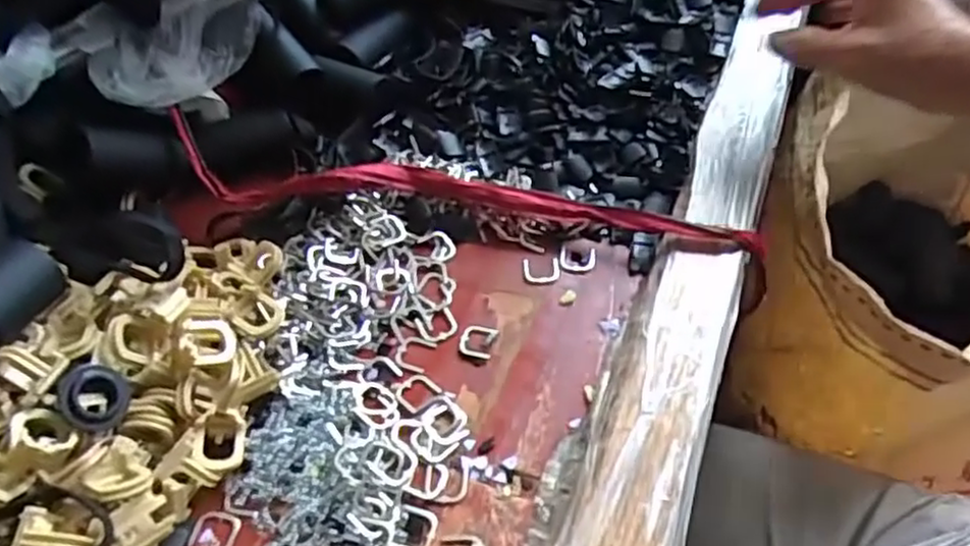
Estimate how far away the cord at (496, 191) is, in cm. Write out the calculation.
Endpoints: (176, 127), (763, 255)
Actual span ~ 32.9 cm
Span in pixels = sqrt((763 - 176)**2 + (255 - 127)**2) = 601 px
Focal length ~ 740 px
Distance from the camera = focal length * actual span / span in pixels = 740 * 32.9 / 601 = 40.5 cm
